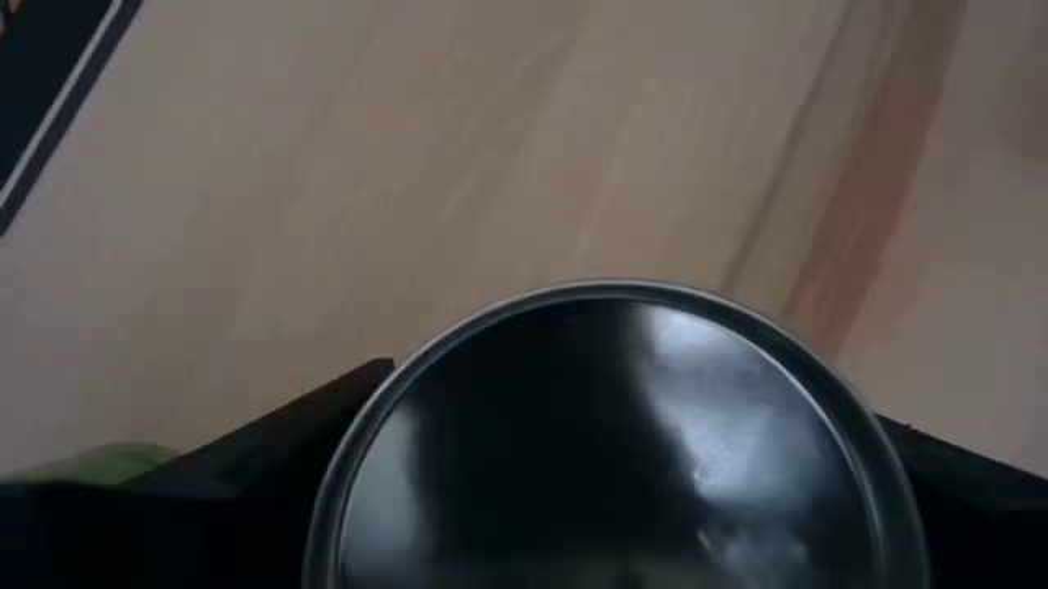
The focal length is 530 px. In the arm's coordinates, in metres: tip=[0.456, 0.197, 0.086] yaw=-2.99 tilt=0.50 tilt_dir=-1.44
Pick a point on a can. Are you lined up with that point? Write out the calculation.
Can: at (614, 442)
Spot straight below the gripper: (576, 392)
Gap right in the image ~ 0.002 m
Gap up in the image ~ -0.006 m
Image right, in the arm's axes = (cos(yaw), sin(yaw)) = (cos(-2.99), sin(-2.99)) = (-0.989, -0.151)
Image up, in the arm's axes = (-sin(yaw), cos(yaw)) = (0.151, -0.989)
Move = gap right * image right + gap up * image up = 0.002 * (-0.989, -0.151) + (-0.006) * (0.151, -0.989) = (-0.003, 0.006) m
Target = tip + move = (0.456, 0.197) + (-0.003, 0.006) = (0.453, 0.203) m
Length of the move = sqrt((-0.003)**2 + 0.006**2) = 0.007 m
Lined up (within 0.02 m)? 0.007 < 0.02, so yes
